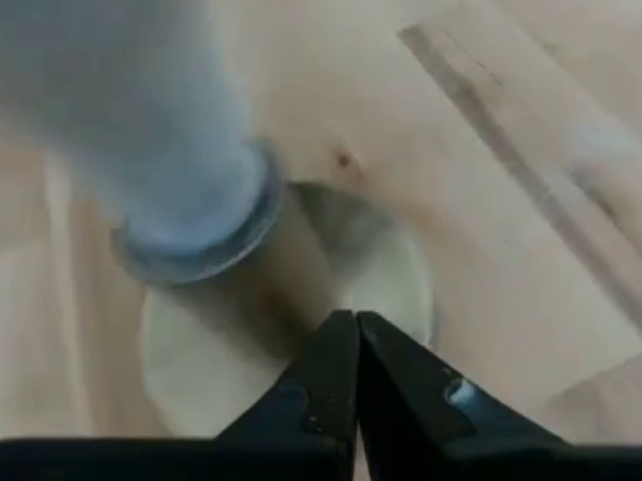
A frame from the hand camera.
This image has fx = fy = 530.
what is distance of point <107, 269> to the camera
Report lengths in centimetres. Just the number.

21.1

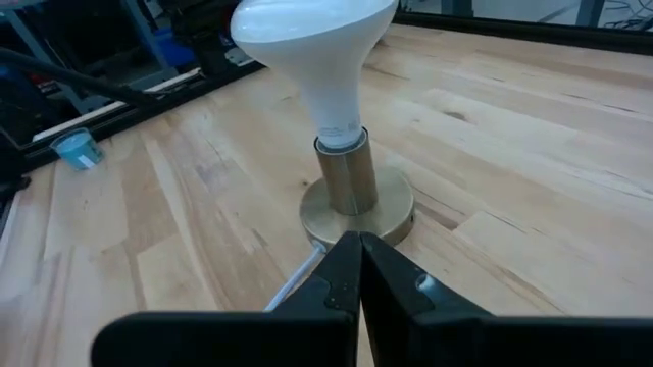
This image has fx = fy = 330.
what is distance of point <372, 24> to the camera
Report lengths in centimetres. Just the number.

16.2

